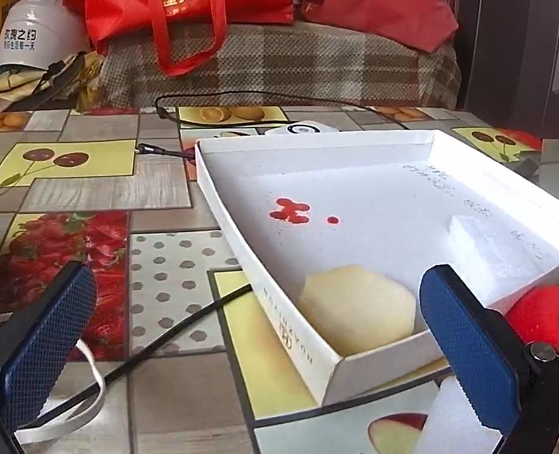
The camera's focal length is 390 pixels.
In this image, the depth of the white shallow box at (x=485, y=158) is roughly 15.2 in.
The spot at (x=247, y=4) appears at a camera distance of 23.0 in.
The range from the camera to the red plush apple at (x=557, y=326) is 6.8 in.
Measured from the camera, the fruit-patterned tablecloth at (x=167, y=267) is 10.0 in away.
